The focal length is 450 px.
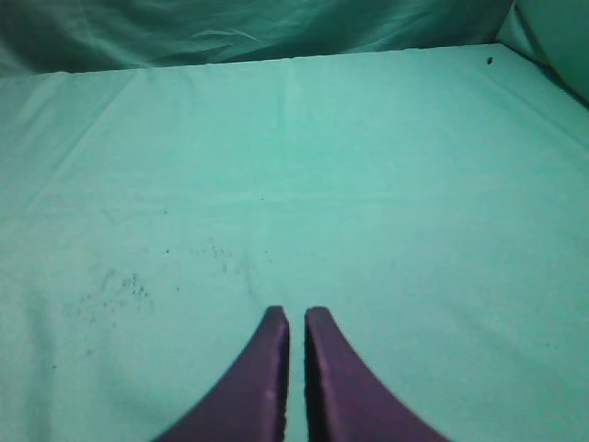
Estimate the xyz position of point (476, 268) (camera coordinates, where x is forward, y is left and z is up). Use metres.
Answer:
(0.316, -0.125, -0.044)

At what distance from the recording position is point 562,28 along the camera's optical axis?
1.672 feet

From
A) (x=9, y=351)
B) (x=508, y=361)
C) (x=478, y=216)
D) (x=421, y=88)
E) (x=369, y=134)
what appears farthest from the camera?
(x=421, y=88)

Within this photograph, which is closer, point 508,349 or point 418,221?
point 508,349

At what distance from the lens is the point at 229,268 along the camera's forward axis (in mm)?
339

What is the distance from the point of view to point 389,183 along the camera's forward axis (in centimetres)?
40.5

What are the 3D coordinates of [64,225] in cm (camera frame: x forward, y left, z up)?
(39.9, 20.3, -1.8)

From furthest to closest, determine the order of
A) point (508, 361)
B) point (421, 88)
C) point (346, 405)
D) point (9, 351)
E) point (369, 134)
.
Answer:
point (421, 88), point (369, 134), point (9, 351), point (508, 361), point (346, 405)

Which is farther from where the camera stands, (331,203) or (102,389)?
(331,203)

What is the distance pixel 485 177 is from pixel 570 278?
0.403 feet

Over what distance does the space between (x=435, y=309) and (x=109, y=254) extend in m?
0.251

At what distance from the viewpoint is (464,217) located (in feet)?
1.179

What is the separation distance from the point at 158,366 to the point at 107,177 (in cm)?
24.3

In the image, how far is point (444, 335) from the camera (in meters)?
0.276

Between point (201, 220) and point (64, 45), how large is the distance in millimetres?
507

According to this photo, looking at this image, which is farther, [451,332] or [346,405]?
[451,332]

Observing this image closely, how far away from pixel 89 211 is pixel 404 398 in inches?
12.29

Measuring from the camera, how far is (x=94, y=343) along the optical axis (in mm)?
296

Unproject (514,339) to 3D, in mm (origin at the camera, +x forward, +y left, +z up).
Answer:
(270, -129, -80)

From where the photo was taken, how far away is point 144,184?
440 millimetres

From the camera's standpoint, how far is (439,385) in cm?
25.2

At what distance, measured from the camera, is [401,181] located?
1.328 feet

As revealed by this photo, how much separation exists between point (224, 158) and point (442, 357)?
0.289m
